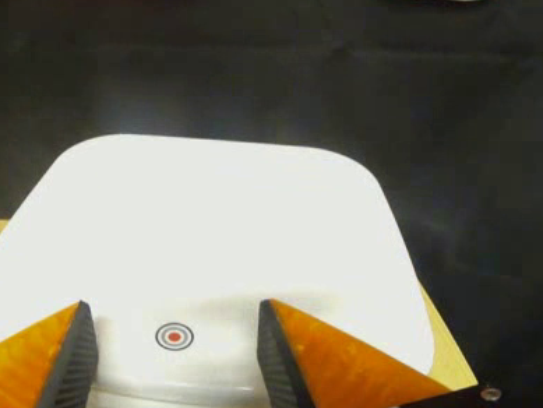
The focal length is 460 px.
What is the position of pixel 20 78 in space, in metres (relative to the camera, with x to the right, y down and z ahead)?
(-0.237, -0.130, 0.361)

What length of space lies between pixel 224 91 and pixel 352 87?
0.137 meters

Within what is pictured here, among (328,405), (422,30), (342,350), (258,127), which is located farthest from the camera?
(258,127)

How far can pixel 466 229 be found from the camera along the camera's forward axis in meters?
0.654

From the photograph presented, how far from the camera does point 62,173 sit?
24.5 cm

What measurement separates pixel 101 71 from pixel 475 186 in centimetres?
53.1

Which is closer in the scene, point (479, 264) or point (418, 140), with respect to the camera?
point (418, 140)

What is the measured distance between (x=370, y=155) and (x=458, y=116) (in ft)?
0.416

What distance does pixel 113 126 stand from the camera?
43.5 centimetres

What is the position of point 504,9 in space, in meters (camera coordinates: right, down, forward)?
(0.272, -0.217, 0.402)

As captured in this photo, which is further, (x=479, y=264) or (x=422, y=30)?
(x=479, y=264)

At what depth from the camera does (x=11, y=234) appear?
0.643 feet

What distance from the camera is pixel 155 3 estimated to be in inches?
12.95

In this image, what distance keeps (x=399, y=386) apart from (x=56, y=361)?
8.9 cm

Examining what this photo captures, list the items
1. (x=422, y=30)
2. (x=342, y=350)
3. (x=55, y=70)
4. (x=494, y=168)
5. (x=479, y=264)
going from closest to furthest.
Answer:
(x=342, y=350) → (x=55, y=70) → (x=422, y=30) → (x=494, y=168) → (x=479, y=264)

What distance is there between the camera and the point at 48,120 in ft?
1.350

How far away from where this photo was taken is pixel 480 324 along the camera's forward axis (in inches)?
28.59

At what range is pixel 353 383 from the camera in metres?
0.104

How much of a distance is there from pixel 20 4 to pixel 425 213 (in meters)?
0.621

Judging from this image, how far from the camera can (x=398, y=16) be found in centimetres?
39.0

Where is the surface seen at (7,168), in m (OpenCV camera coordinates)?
(-0.309, -0.038, 0.463)

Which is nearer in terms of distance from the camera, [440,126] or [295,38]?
[295,38]

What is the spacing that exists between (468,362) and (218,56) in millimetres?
792
